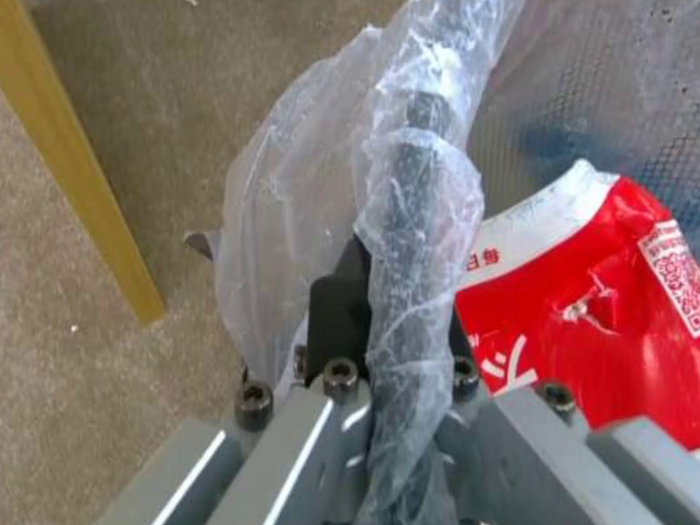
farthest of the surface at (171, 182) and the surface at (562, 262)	The surface at (171, 182).
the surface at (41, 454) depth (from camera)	36.1 centimeters.
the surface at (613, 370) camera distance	16.9 centimeters.
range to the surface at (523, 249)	17.9 centimeters.
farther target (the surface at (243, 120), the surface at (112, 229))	The surface at (243, 120).
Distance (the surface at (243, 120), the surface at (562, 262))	39.4 centimeters.
